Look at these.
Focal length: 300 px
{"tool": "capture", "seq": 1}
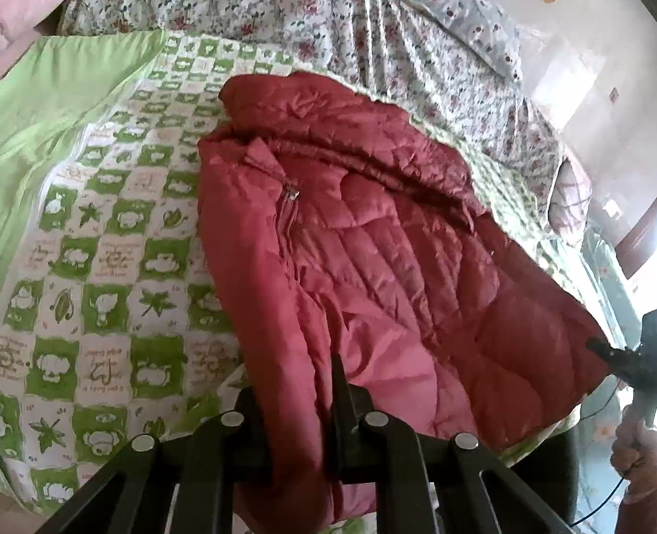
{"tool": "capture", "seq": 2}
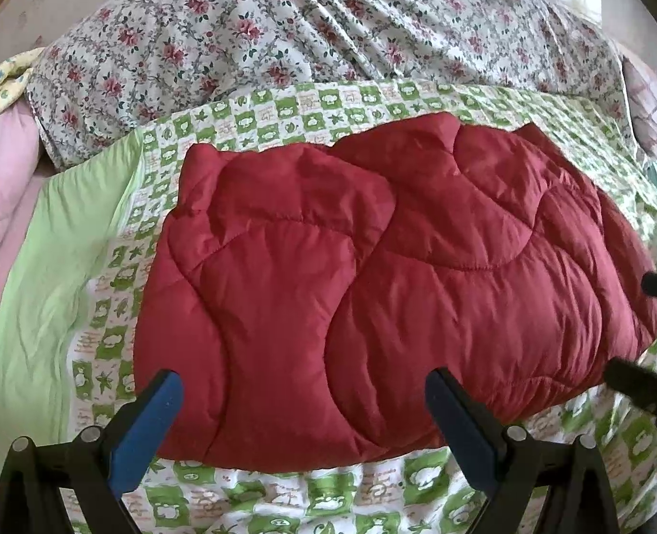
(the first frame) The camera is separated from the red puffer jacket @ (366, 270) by 10.2 in.
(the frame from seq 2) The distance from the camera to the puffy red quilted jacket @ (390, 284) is 6.9 in.
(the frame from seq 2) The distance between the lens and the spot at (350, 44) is 17.4 in.
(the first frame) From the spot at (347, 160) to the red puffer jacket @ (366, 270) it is 6.2 in.
